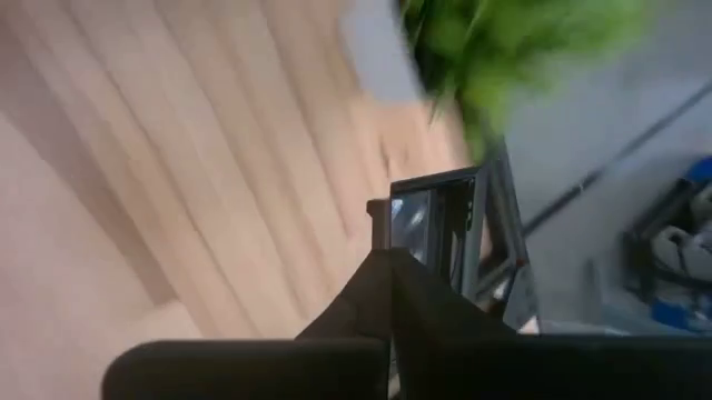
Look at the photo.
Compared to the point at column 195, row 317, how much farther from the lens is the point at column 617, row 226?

Along the viewing axis, the point at column 617, row 226 lies beyond the point at column 195, row 317 by 2.03 meters.

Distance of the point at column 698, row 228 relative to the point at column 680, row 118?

The distance from the point at column 680, row 118 to the point at column 698, row 228 is 0.81 meters.

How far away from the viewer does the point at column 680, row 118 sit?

The camera is separated from the point at column 680, row 118 by 2.49 meters.

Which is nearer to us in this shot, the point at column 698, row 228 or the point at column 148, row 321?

Of the point at column 698, row 228 and the point at column 148, row 321, the lower depth value goes to the point at column 148, row 321.

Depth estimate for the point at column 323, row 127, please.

From the viewpoint of this photo, the point at column 323, row 127 is 0.25 meters away.

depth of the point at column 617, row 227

From where the picture was taken, the point at column 617, row 227 is about 2.25 meters away.

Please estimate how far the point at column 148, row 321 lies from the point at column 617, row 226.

The Euclidean distance from the point at column 148, row 321 to the point at column 617, row 226 measures 2.72 meters.

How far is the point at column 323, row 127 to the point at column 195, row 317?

In the real scene, the point at column 323, row 127 and the point at column 195, row 317 are separated by 0.15 meters, point to point.

